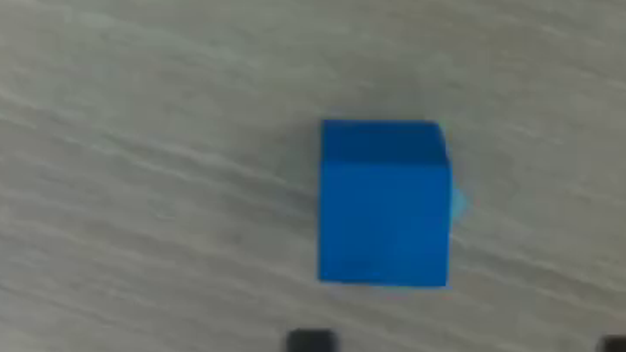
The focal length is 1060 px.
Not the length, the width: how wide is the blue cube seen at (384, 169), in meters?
About 0.025 meters across.
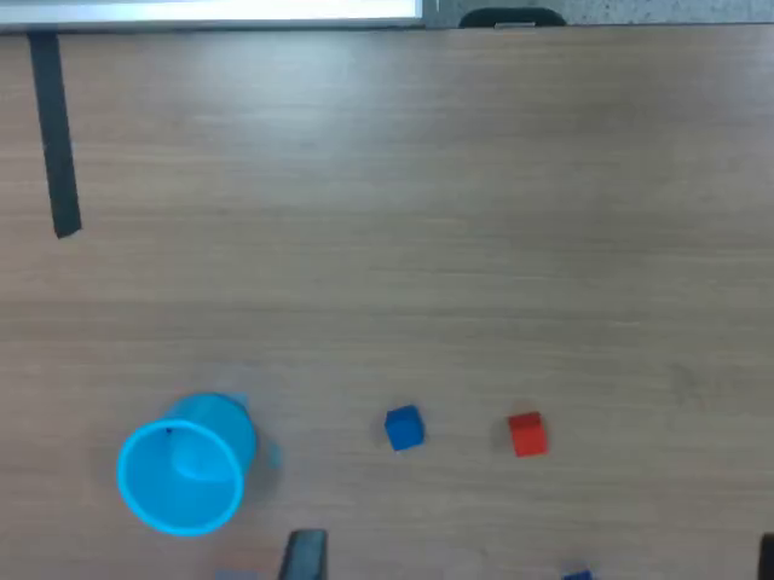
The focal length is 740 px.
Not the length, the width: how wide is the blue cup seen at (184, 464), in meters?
About 0.096 meters across.
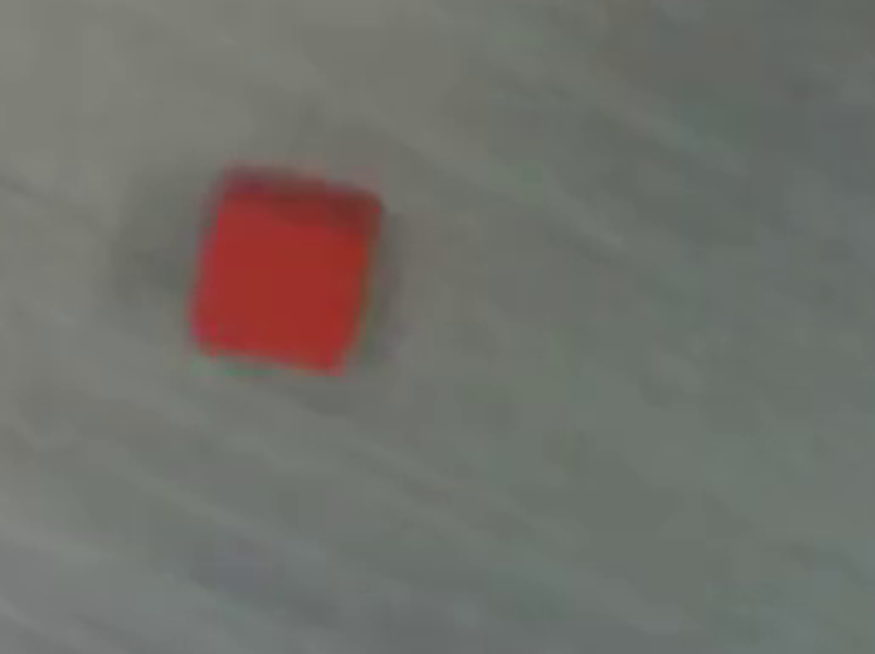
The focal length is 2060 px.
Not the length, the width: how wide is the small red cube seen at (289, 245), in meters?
About 0.027 meters across.
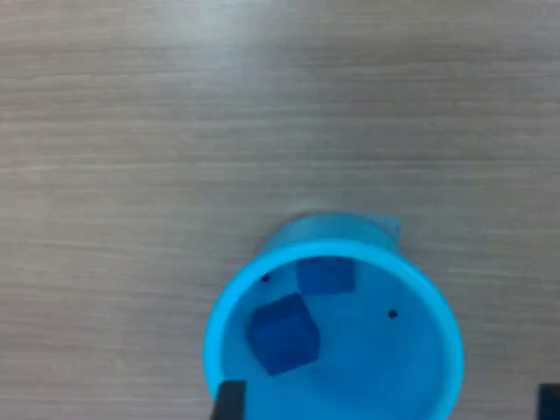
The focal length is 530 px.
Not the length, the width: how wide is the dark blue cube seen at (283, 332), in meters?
About 0.033 meters across.
